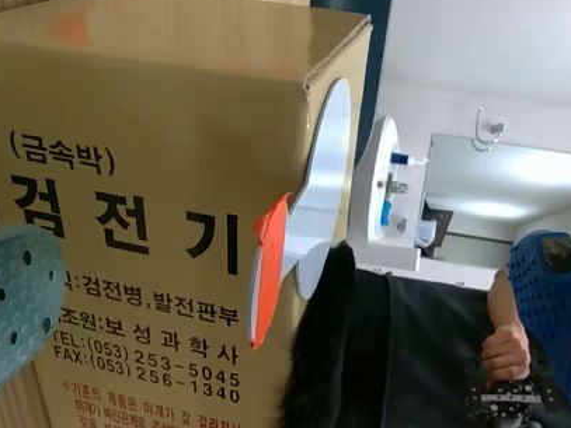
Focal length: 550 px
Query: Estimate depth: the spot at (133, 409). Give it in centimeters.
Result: That's 21.3 centimeters.
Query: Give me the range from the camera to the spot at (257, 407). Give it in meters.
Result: Looks like 0.190 meters.
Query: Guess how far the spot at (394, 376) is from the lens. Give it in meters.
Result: Approximately 1.119 meters.
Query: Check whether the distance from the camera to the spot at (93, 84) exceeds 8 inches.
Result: no
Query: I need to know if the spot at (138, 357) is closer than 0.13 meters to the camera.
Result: no
